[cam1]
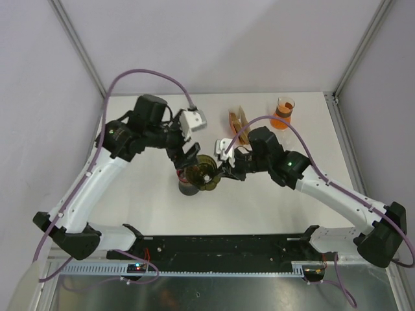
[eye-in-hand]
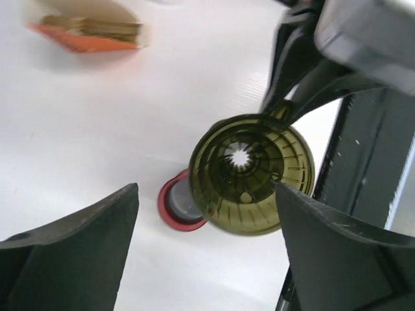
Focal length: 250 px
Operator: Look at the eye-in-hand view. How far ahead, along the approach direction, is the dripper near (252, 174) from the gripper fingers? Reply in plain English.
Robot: Estimated 7.1 centimetres.
